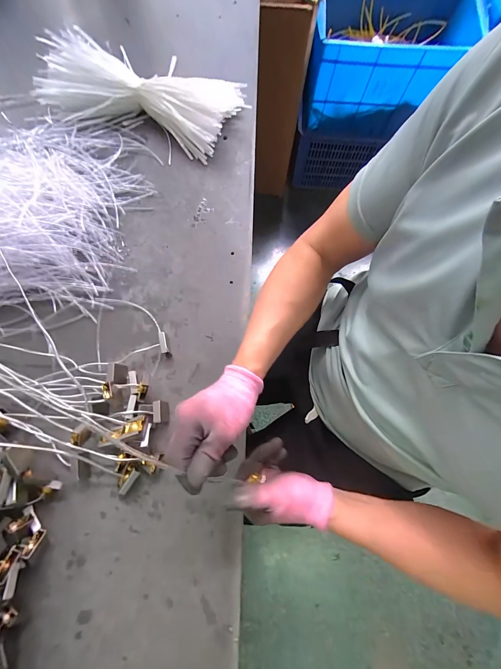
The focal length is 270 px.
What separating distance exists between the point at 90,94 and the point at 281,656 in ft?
5.632

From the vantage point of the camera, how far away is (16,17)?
705 mm

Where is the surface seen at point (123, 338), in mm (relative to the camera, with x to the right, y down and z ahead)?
(-226, 6, 485)

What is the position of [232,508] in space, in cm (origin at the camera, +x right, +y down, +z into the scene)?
(-2.0, 18.8, 29.8)

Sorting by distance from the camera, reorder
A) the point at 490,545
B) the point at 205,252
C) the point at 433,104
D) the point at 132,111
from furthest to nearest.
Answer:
the point at 132,111 → the point at 205,252 → the point at 490,545 → the point at 433,104

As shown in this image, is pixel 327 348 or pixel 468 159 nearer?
pixel 468 159

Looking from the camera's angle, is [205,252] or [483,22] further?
[483,22]

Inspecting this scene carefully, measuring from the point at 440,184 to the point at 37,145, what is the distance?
686 millimetres

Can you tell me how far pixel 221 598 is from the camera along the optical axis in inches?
15.18

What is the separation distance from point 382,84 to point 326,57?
232mm

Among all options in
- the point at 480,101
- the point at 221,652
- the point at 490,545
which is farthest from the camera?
the point at 221,652

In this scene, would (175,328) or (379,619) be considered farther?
(379,619)

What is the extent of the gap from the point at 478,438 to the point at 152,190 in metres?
0.635

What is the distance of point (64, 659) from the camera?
1.204 feet

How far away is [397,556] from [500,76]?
0.420 metres

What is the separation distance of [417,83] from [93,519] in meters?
1.572

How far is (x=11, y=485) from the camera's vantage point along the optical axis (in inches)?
13.89

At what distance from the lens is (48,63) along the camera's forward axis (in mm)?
560

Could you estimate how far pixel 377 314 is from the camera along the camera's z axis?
0.926 ft

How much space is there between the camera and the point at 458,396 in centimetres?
21.2

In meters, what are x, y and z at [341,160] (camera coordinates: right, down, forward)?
(0.429, -0.824, 1.303)

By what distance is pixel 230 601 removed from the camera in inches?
15.22

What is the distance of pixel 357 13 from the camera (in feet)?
3.371
